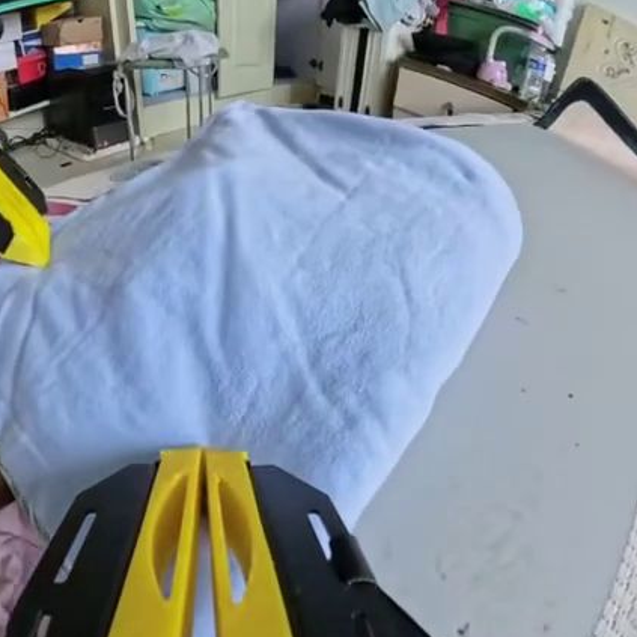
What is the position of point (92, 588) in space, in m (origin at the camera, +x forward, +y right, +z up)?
(0.057, -0.040, -0.047)

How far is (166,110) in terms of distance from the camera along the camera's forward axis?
229.6 centimetres

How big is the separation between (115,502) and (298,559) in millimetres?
44

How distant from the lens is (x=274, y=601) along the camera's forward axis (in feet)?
0.21

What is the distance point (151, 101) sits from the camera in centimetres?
222.0

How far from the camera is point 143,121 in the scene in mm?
2225

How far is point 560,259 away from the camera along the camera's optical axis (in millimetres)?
434

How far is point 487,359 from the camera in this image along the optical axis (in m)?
0.25

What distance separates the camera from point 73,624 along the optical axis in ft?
0.16

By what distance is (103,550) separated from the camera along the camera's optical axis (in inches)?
2.61

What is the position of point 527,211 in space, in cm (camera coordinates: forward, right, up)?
(52.2, 26.4, 14.5)

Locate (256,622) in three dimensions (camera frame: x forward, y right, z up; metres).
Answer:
(0.058, -0.008, -0.051)

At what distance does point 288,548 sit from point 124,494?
1.62 inches

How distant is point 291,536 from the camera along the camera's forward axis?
81mm
